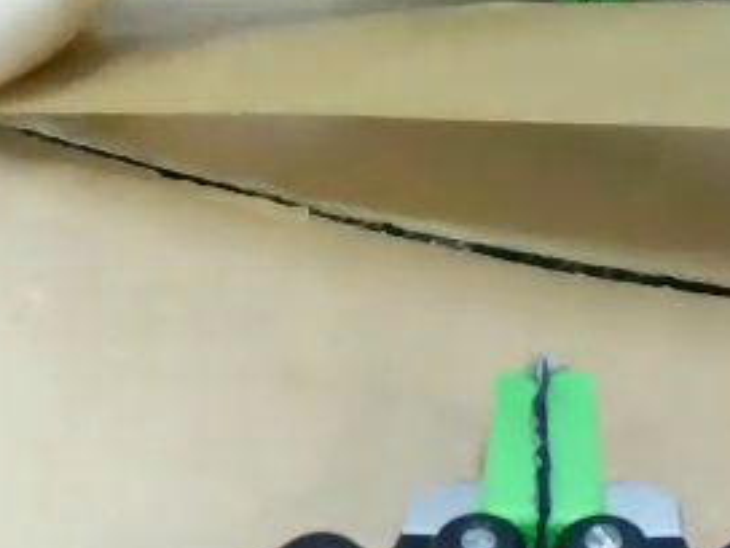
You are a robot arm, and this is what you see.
<question>Between the spot at pixel (393, 291) and the spot at pixel (162, 447), which is at greater depth?</question>
<answer>The spot at pixel (393, 291)</answer>
<question>Is the spot at pixel (221, 404) more distant from the camera than 9.1 cm? True or false?</question>
<answer>True</answer>
<question>Work out how far the spot at pixel (151, 291) is from the camera's viewpoint.</question>
<answer>~18.0 cm</answer>
